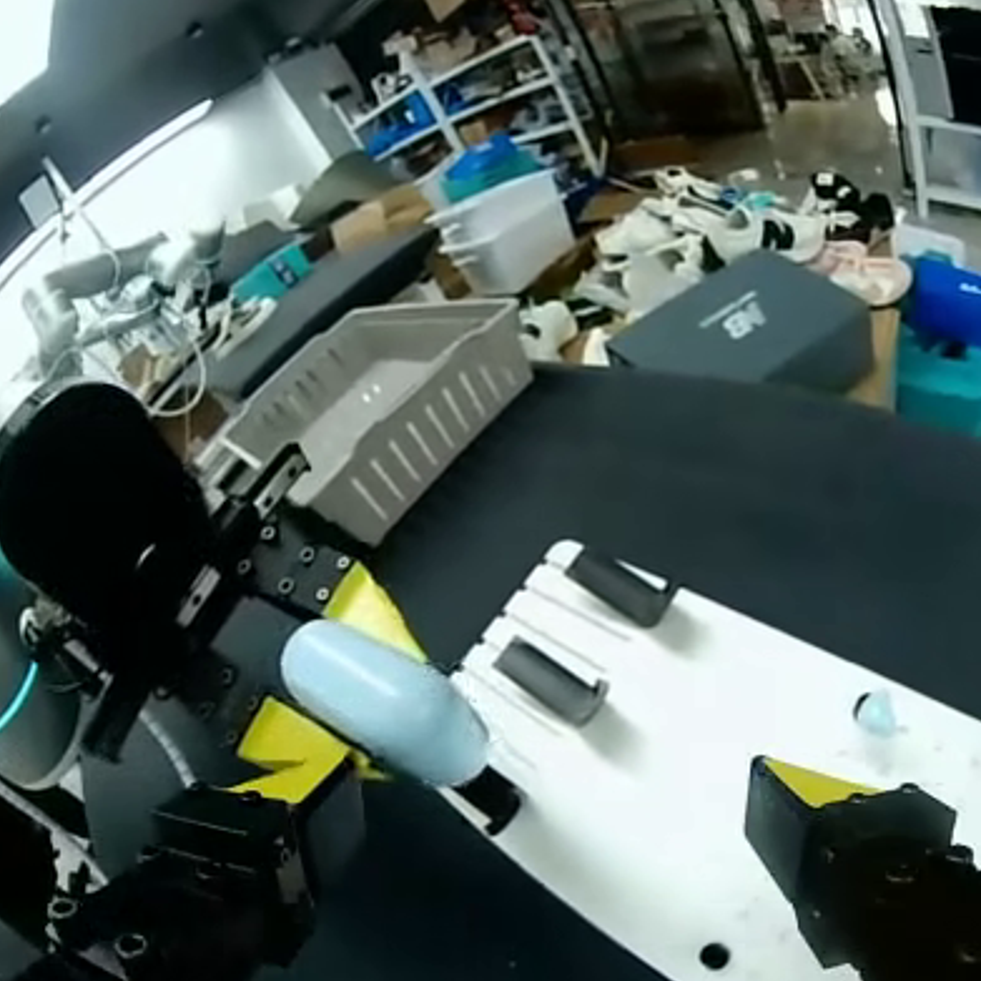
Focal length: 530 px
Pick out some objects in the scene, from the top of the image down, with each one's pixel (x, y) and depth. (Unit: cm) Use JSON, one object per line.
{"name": "cardboard box", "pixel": [651, 154], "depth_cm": 213.6}
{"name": "white shoe", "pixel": [678, 184], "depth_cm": 94.5}
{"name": "cardboard box", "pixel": [400, 209], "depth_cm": 176.6}
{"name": "white shoe", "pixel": [638, 232], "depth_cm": 109.2}
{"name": "white shoe", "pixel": [743, 232], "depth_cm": 65.6}
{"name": "white plastic bin", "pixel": [508, 262], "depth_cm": 147.2}
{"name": "white shoe", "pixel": [661, 277], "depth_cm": 75.5}
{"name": "dark gray shoe box", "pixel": [763, 317], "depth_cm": 59.1}
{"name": "gray plastic crate", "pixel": [380, 405], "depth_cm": 56.6}

